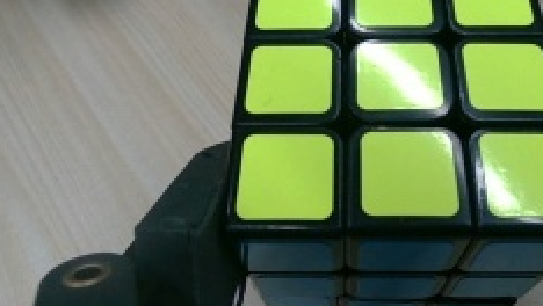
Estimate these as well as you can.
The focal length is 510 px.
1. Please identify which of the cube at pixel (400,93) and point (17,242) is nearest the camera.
Of the cube at pixel (400,93) and point (17,242), the shallower in depth is the cube at pixel (400,93).
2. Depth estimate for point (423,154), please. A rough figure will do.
The camera sees point (423,154) at a depth of 8 cm.
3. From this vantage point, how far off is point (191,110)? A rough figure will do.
The z-distance from the camera to point (191,110) is 21 cm.
